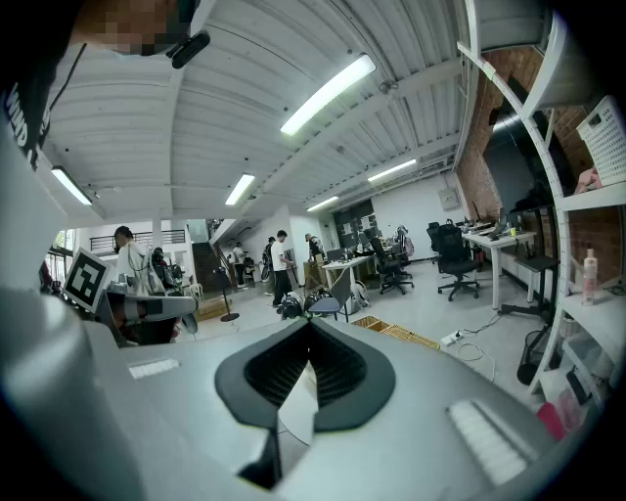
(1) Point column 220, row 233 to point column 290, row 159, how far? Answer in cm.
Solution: 412
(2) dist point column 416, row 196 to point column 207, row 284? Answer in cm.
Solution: 768
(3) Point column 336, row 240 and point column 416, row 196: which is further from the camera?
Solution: point column 336, row 240
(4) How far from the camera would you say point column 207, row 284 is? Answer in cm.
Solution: 488
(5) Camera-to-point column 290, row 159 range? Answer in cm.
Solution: 240
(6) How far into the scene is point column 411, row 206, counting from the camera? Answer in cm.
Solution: 381
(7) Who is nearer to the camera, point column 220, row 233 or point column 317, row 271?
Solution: point column 317, row 271
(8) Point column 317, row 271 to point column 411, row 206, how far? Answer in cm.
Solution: 337
